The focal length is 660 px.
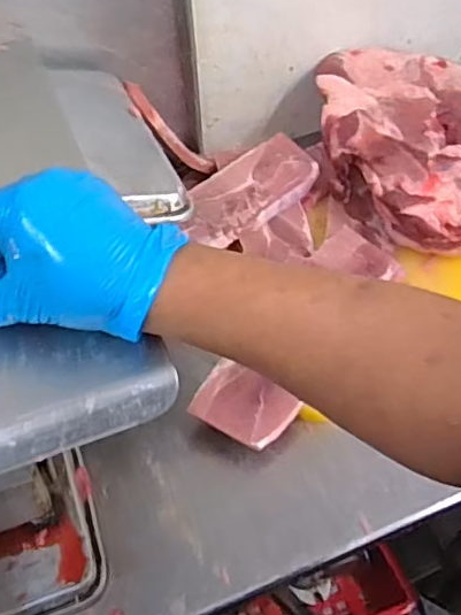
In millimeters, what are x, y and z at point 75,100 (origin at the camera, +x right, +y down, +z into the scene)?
(-171, -228, 712)

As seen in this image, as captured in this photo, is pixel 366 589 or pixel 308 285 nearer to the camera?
pixel 308 285

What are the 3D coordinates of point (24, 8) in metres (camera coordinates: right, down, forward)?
(-0.243, -0.353, 0.755)

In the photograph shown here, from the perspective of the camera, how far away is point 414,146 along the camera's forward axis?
86.4 centimetres

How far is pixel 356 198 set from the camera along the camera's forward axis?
899 millimetres

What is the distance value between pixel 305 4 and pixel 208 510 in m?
0.67

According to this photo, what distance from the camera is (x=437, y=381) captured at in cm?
35.0

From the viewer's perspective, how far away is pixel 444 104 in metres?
0.91

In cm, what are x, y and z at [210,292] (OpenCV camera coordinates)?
(-1.0, -0.8, 34.8)

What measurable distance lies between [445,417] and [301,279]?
10.2 centimetres

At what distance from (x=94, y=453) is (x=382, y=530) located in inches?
12.37

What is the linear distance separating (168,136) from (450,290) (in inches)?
16.33

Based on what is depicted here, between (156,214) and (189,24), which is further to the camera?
(189,24)

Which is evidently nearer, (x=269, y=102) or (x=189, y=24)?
(x=189, y=24)

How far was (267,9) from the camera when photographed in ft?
2.89

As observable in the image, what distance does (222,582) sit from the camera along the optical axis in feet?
2.17

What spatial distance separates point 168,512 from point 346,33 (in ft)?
2.28

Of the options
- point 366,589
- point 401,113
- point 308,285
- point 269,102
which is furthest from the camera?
point 366,589

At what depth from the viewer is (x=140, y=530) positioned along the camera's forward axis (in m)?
0.69

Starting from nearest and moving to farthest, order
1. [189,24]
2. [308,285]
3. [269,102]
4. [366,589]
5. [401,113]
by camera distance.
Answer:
[308,285], [189,24], [401,113], [269,102], [366,589]

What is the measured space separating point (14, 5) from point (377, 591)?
42.33 inches

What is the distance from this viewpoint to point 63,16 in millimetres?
780

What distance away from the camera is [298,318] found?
0.35 m
